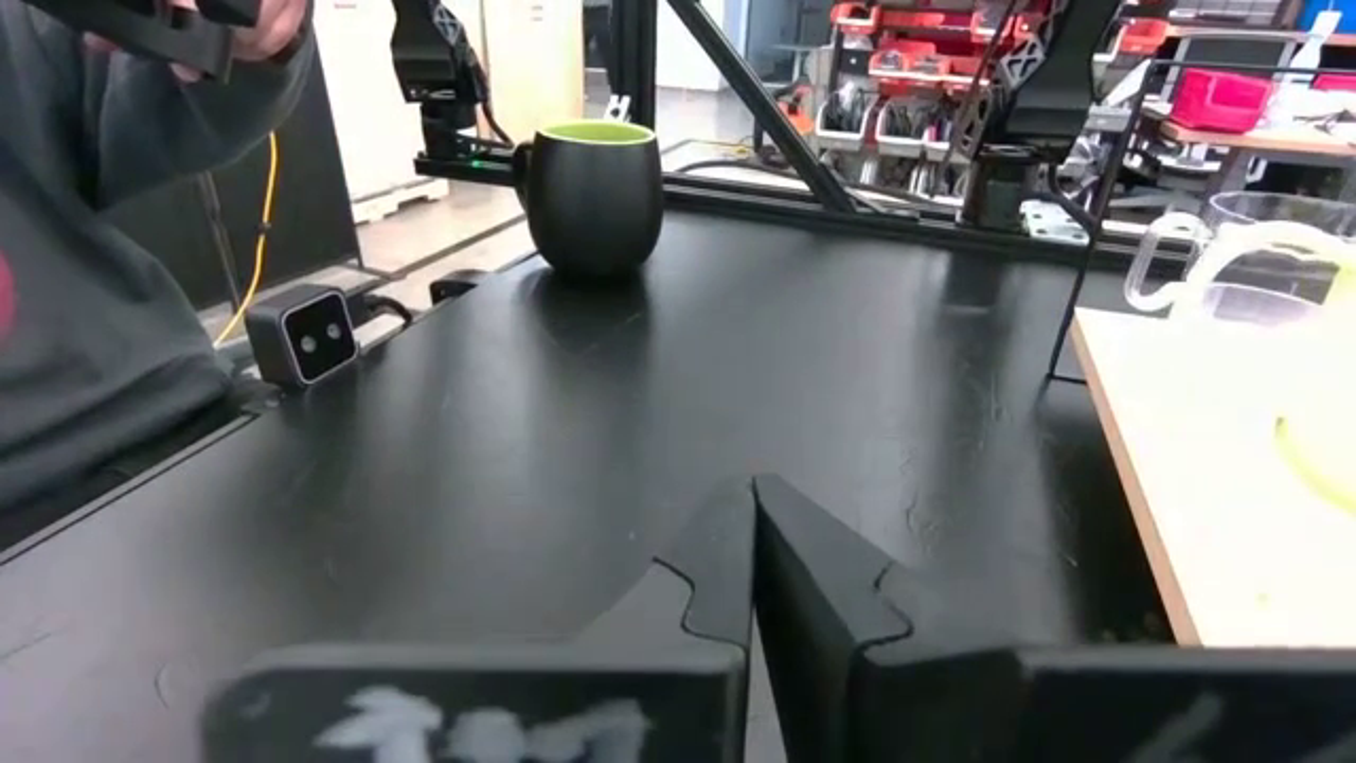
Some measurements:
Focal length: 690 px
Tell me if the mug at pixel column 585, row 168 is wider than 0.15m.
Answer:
nope
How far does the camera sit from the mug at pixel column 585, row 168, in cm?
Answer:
I'd say 45.2cm.
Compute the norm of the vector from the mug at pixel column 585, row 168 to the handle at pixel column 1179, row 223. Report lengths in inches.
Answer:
They're about 12.8in apart.
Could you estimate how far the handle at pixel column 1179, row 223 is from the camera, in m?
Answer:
0.294m from the camera.
